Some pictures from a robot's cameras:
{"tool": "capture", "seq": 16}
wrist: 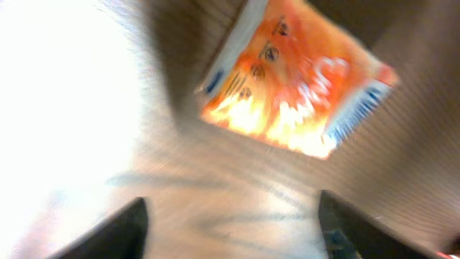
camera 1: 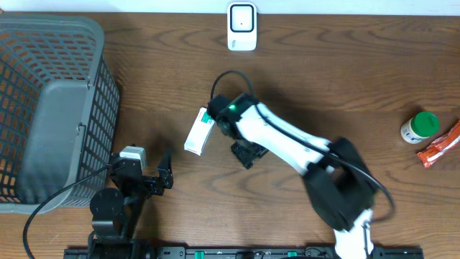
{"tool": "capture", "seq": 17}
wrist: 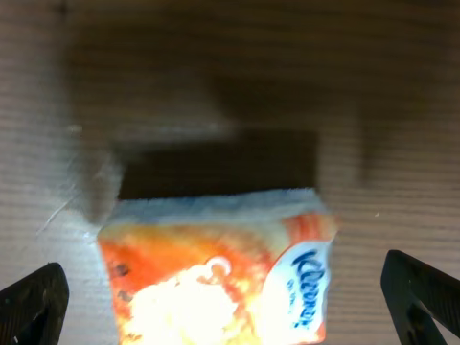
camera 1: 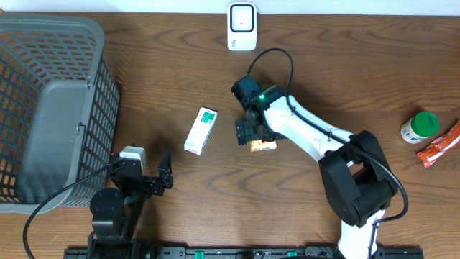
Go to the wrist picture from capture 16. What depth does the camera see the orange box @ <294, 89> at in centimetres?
8.5
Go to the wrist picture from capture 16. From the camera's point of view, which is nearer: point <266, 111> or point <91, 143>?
point <266, 111>
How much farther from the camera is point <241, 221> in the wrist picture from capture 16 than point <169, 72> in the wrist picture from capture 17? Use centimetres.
9.6
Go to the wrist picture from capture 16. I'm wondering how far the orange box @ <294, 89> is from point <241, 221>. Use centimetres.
14.5
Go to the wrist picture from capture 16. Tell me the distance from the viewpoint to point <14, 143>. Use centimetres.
10.8
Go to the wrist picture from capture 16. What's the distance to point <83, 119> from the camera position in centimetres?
10.9
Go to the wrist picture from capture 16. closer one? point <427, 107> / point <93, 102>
point <93, 102>
